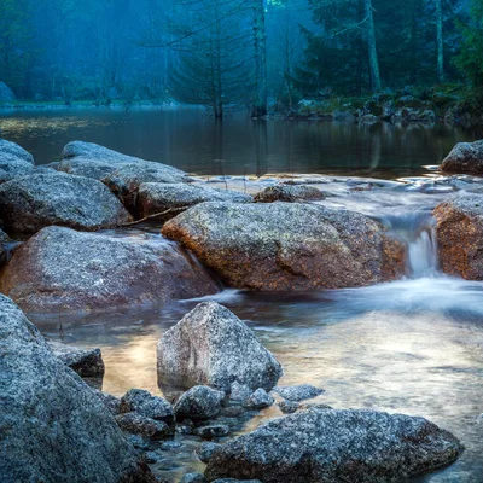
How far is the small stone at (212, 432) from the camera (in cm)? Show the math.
Edges: (196, 434), (229, 427)
Physical size ≈ 16.4 cm
Apparent size = √((229 - 196)² + (434 - 427)²) = 34 px
Focal length ≈ 810 px
Distance = focal length · physical size / apparent size = 810 · 16.4 / 34 = 390.7 cm
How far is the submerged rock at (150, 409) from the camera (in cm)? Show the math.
Edges: (120, 399), (174, 415)
Physical size ≈ 27.6 cm
Apparent size = √((174 - 120)² + (415 - 399)²) = 56 px
Distance = focal length · physical size / apparent size = 810 · 27.6 / 56 = 399.2 cm
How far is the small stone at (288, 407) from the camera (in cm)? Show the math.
Edges: (277, 404), (301, 406)
Physical size ≈ 12.6 cm
Apparent size = √((301 - 277)² + (406 - 404)²) = 24 px
Distance = focal length · physical size / apparent size = 810 · 12.6 / 24 = 425.2 cm
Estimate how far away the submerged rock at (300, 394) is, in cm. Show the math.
Edges: (278, 395), (324, 390)
Physical size ≈ 25.6 cm
Apparent size = √((324 - 278)² + (395 - 390)²) = 46 px
Distance = focal length · physical size / apparent size = 810 · 25.6 / 46 = 450.8 cm
